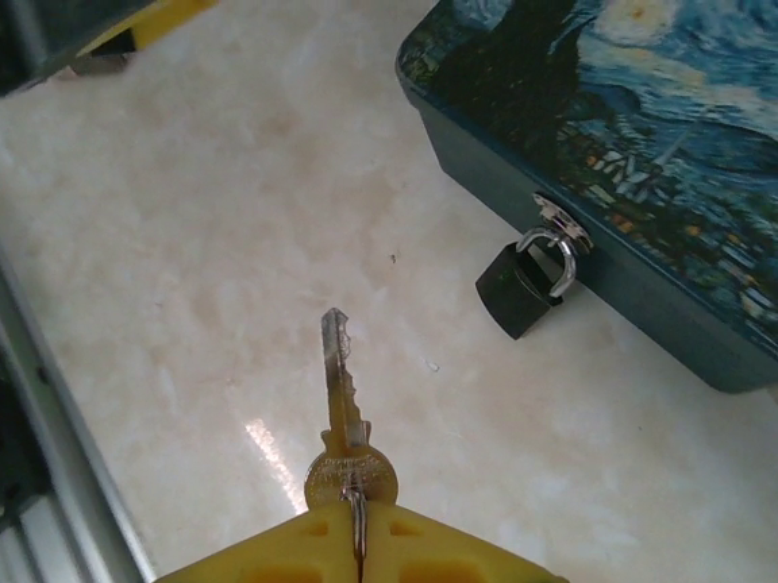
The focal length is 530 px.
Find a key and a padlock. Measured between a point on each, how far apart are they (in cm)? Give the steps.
Key: pixel (349, 462), depth ≈ 9.7 cm
Padlock: pixel (517, 293), depth ≈ 21.3 cm
Gap across the image ≈ 7.7 cm
Depth gap = 21.3 - 9.7 = 11.6 cm
Total distance = √(gap across the image² + depth gap²) = √(7.7² + 11.6²) = 13.9 cm
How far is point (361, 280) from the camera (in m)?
0.264
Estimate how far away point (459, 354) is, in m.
0.240
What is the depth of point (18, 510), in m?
0.299
